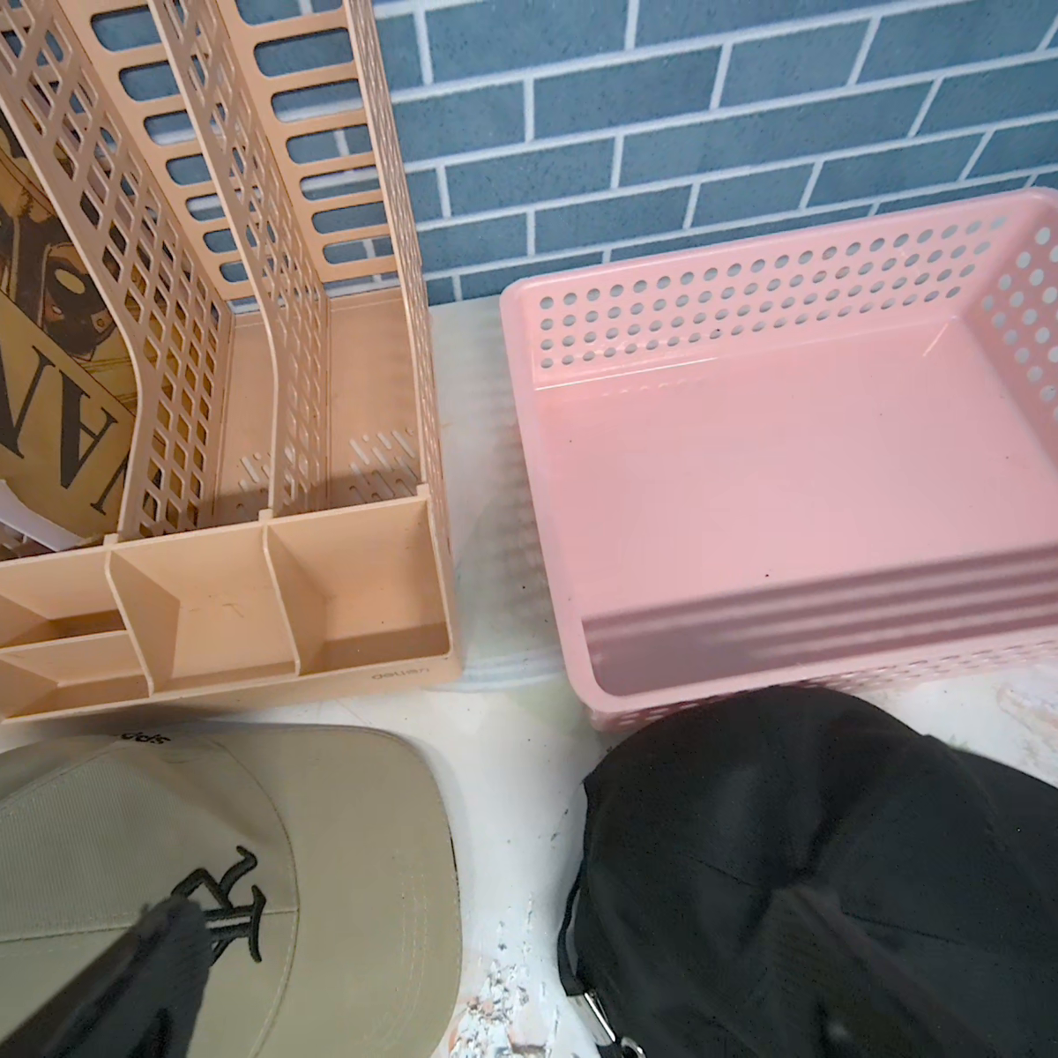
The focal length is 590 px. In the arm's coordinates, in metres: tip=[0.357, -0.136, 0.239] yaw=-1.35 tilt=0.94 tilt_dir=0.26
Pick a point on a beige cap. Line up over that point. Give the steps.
Beige cap: pixel (295, 821)
Spot straight below the gripper: (514, 896)
Error right in the image ~ -0.111 m
Error up in the image ~ 0.033 m
Image right, in the arm's axes = (cos(yaw), sin(yaw)) = (cos(-1.35), sin(-1.35)) = (0.219, -0.976)
Image up, in the arm's axes = (-sin(yaw), cos(yaw)) = (0.976, 0.219)
Move = error right * image right + error up * image up = -0.111 * (0.219, -0.976) + 0.033 * (0.976, 0.219) = (0.008, 0.116) m
Target = tip + move = (0.357, -0.136) + (0.008, 0.116) = (0.365, -0.020) m
Length of the move = sqrt(0.008**2 + 0.116**2) = 0.116 m
Lined up before moving (within 0.02 m)? 0.116 >= 0.02, so no
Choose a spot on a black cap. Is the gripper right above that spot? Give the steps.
Black cap: pixel (807, 806)
Spot straight below the gripper: (514, 896)
Error right in the image ~ 0.112 m
Error up in the image ~ 0.028 m
Image right, in the arm's axes = (cos(yaw), sin(yaw)) = (cos(-1.35), sin(-1.35)) = (0.219, -0.976)
Image up, in the arm's axes = (-sin(yaw), cos(yaw)) = (0.976, 0.219)
Move = error right * image right + error up * image up = 0.112 * (0.219, -0.976) + 0.028 * (0.976, 0.219) = (0.052, -0.103) m
Target = tip + move = (0.357, -0.136) + (0.052, -0.103) = (0.409, -0.239) m
Length of the move = sqrt(0.052**2 + (-0.103)**2) = 0.115 m
Lined up (within 0.02 m)? 0.115 >= 0.02, so no
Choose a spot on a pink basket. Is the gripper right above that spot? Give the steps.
Pink basket: pixel (895, 453)
Spot straight below the gripper: (514, 896)
Error right in the image ~ 0.253 m
Error up in the image ~ 0.235 m
Image right, in the arm's axes = (cos(yaw), sin(yaw)) = (cos(-1.35), sin(-1.35)) = (0.219, -0.976)
Image up, in the arm's axes = (-sin(yaw), cos(yaw)) = (0.976, 0.219)
Move = error right * image right + error up * image up = 0.253 * (0.219, -0.976) + 0.235 * (0.976, 0.219) = (0.285, -0.195) m
Target = tip + move = (0.357, -0.136) + (0.285, -0.195) = (0.642, -0.331) m
Length of the move = sqrt(0.285**2 + (-0.195)**2) = 0.345 m
Lined up (within 0.02 m)? 0.345 >= 0.02, so no
